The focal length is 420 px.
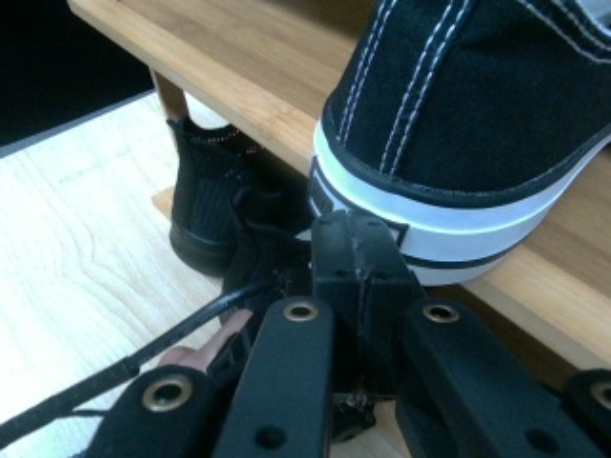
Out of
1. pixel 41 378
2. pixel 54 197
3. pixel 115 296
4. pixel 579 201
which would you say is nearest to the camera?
pixel 579 201

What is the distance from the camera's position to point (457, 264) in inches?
4.61

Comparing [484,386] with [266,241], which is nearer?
[484,386]

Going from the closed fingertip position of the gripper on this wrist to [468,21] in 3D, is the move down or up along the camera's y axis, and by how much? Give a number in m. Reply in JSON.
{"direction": "up", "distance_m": 0.053}

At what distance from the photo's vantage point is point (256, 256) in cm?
21.9

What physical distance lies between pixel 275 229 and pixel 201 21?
131 mm

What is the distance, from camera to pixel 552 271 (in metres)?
0.127

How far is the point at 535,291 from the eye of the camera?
0.399ft

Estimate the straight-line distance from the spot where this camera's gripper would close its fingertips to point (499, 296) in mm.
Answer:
52

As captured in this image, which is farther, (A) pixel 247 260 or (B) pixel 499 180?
(A) pixel 247 260

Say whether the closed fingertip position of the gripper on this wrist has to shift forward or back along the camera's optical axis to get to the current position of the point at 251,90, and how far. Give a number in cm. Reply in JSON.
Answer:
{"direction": "forward", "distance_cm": 7.6}

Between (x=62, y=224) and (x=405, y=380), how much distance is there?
0.396 m

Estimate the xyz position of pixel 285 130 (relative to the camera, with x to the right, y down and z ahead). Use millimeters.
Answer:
(-8, -40, 169)

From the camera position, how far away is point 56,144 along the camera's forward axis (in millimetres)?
462

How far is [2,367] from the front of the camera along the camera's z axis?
299mm

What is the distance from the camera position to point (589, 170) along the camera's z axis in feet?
0.524

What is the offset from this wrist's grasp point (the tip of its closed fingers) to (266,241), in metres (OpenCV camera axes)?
(-0.029, 0.000, 0.103)

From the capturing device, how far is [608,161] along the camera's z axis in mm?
163

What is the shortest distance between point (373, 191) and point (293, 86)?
10.8 centimetres

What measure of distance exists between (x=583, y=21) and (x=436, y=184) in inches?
1.90

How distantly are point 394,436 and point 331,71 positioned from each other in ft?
0.741

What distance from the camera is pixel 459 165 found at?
0.362 ft

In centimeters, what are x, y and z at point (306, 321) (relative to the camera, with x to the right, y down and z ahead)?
(0.0, 1.6, 7.1)

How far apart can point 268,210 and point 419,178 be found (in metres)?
0.134

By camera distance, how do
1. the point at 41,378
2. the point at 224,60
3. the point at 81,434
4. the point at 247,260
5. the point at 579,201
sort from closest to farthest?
the point at 579,201 → the point at 224,60 → the point at 247,260 → the point at 81,434 → the point at 41,378

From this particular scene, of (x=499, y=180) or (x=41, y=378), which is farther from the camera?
(x=41, y=378)

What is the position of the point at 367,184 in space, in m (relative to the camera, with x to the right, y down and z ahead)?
(0.016, -0.011, 0.106)
